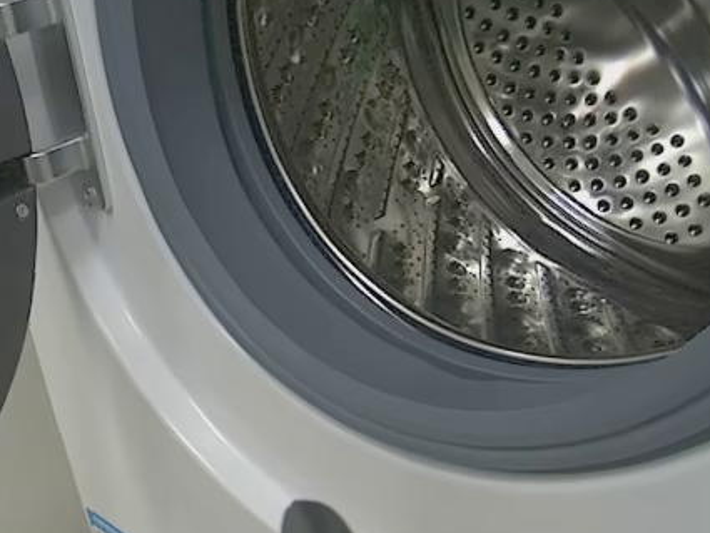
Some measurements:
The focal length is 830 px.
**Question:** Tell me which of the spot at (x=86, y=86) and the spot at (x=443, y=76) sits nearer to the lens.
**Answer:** The spot at (x=86, y=86)

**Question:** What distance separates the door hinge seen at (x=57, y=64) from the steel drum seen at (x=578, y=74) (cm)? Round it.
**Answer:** Approx. 34cm

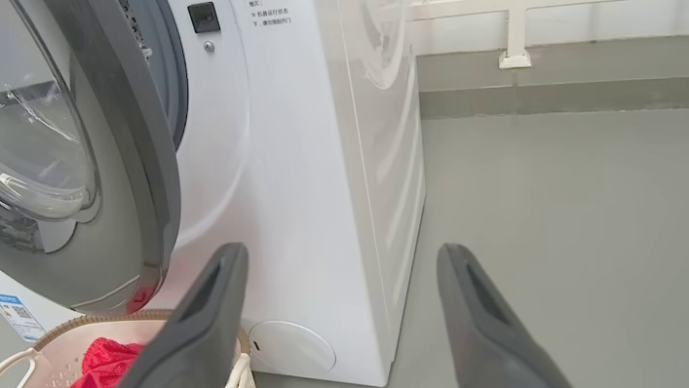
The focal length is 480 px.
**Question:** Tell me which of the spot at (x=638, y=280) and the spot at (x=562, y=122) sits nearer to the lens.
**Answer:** The spot at (x=638, y=280)

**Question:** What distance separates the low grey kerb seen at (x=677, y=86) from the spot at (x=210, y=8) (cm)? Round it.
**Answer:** Approx. 90cm

